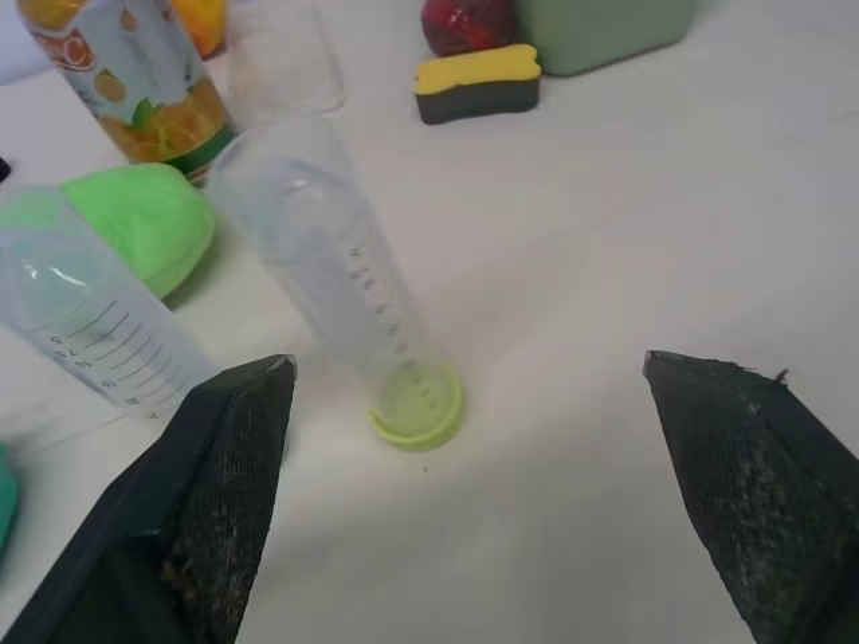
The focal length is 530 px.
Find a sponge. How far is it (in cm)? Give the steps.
Location: (156, 222)
Endpoints: (109, 169), (195, 264)
Apparent span = √((195 - 109)² + (264 - 169)²) = 128 px
Actual span ≈ 6.3 cm
Distance = focal length × actual span / apparent span = 530 × 6.3 / 128 = 26.1 cm
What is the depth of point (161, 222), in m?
0.250
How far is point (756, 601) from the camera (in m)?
0.069
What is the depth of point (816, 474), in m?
0.061
